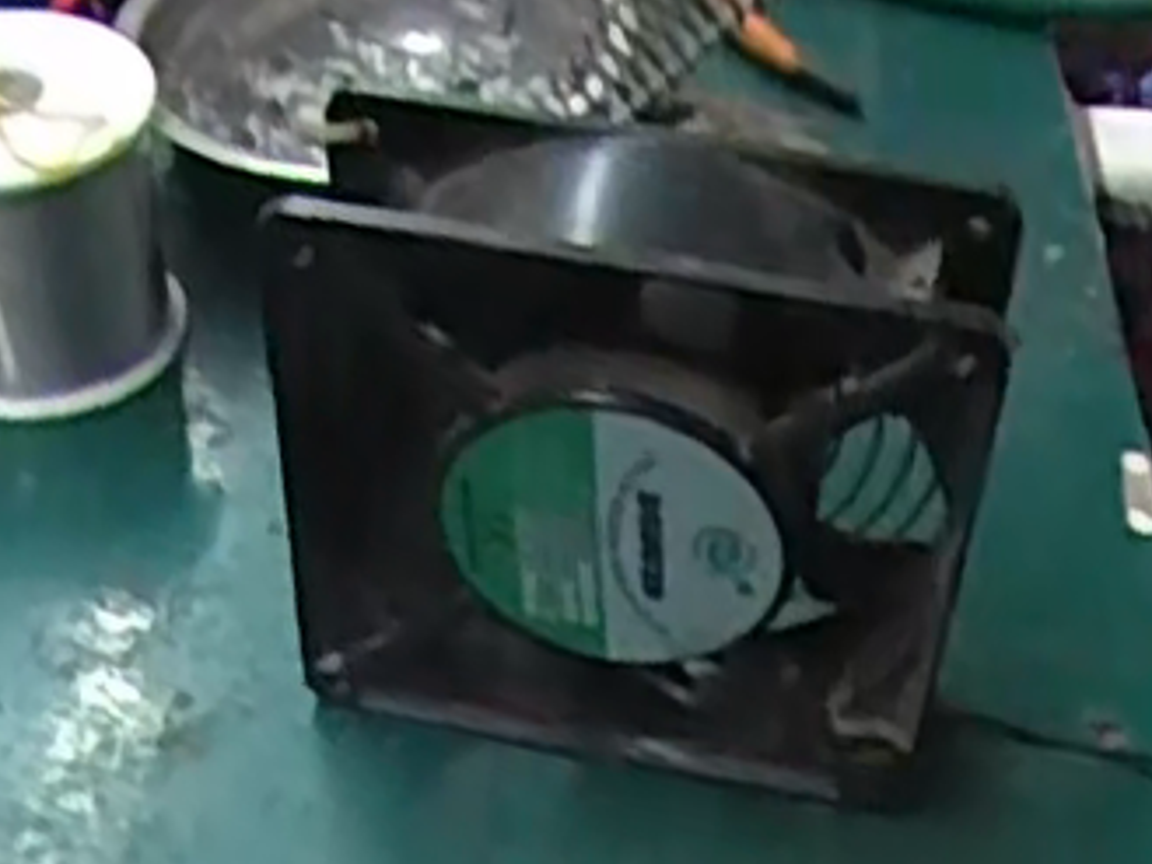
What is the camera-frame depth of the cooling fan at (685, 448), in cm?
34.9
